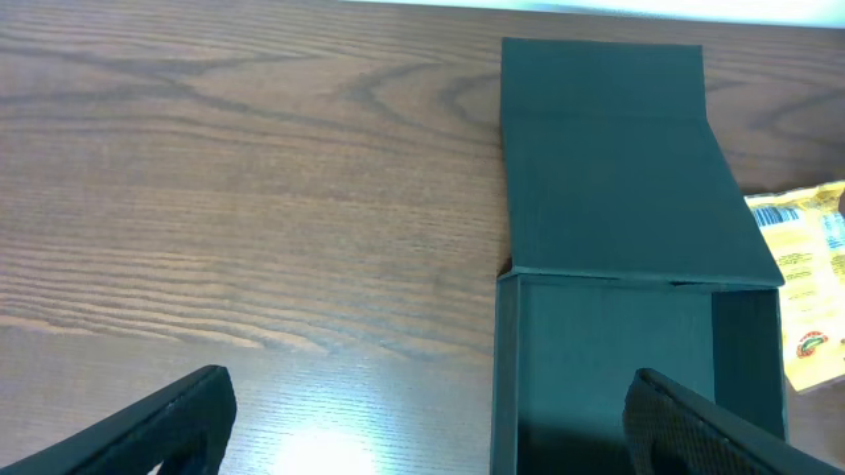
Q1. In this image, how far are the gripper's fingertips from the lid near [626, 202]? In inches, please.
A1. 12.7 inches

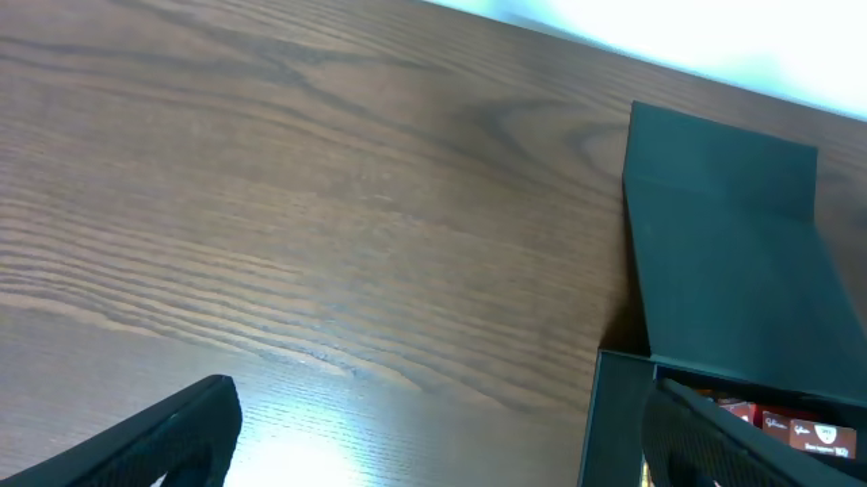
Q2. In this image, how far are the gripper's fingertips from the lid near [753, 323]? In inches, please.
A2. 14.1 inches

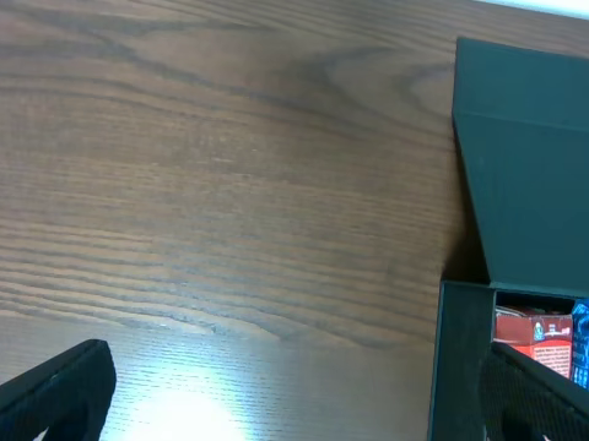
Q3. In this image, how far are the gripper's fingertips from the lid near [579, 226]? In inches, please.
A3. 13.6 inches

